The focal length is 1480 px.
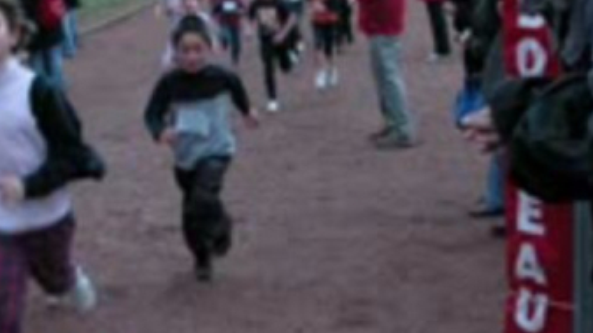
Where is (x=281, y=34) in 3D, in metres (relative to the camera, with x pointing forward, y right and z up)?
(18.02, -0.18, 1.61)

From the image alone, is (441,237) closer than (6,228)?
No

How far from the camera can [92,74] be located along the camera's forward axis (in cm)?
2258

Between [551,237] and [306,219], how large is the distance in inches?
185

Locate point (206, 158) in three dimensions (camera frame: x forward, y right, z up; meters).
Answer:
(8.33, -0.51, 0.04)

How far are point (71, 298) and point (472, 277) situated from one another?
7.09 feet

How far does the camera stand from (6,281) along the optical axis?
6.06 meters

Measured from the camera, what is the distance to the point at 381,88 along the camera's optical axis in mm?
12732

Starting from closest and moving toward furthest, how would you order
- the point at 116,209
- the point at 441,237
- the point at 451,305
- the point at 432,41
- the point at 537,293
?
the point at 537,293, the point at 451,305, the point at 441,237, the point at 116,209, the point at 432,41

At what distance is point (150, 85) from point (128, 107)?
2.75 metres

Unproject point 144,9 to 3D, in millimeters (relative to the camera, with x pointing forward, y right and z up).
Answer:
(39741, -4091, 4239)

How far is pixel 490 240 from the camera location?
29.4 feet

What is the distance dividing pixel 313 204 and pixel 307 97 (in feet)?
23.4

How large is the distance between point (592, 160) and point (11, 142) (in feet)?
10.8

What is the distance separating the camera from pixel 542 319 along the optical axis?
551cm

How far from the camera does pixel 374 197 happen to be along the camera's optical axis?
10717 millimetres

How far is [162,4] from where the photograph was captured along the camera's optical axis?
2908 cm

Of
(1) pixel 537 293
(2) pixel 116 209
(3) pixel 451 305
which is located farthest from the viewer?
(2) pixel 116 209

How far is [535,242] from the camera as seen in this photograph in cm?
548

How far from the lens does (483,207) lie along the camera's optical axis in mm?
9823

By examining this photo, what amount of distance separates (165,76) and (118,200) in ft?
9.74

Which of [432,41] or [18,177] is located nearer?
[18,177]
